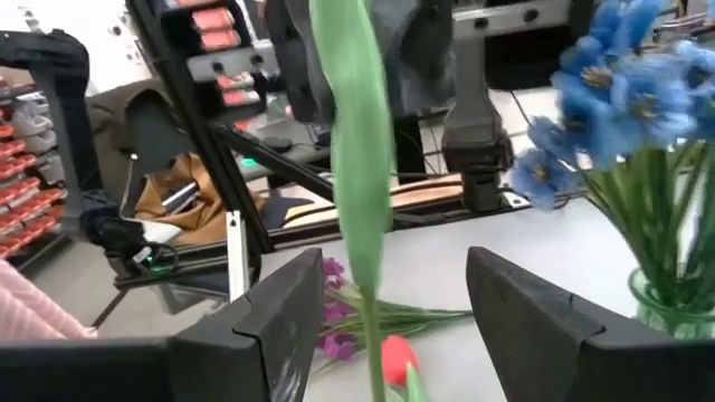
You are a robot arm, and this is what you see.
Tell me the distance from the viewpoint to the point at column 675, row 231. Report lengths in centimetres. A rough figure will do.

Approximately 20 centimetres

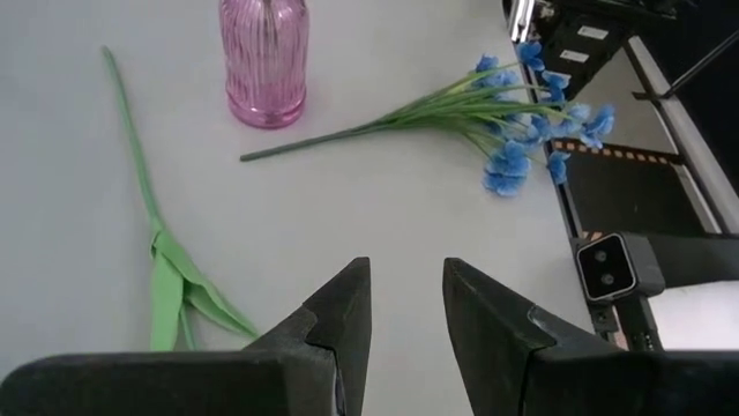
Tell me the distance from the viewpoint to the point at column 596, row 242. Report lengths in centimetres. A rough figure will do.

Approximately 29 centimetres

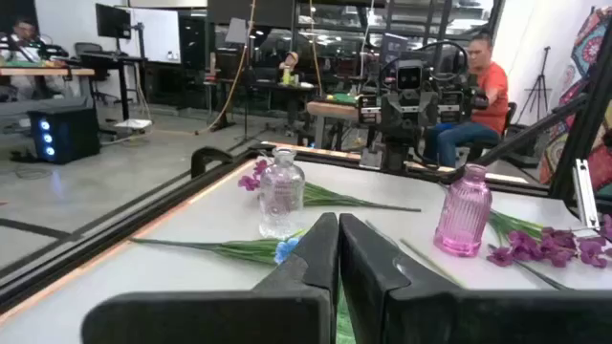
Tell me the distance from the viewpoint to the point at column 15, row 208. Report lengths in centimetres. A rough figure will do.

Approximately 226 centimetres

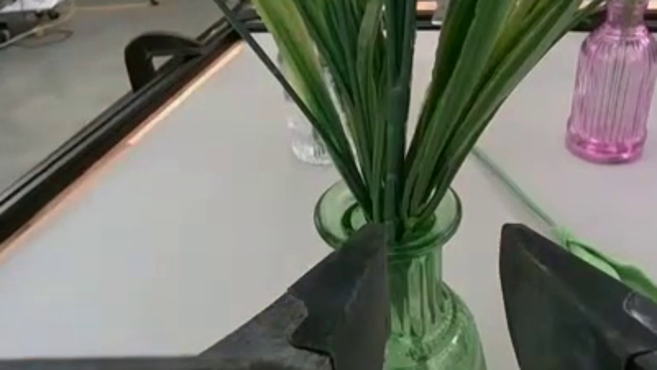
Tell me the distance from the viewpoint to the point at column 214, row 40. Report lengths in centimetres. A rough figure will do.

Approximately 72 centimetres

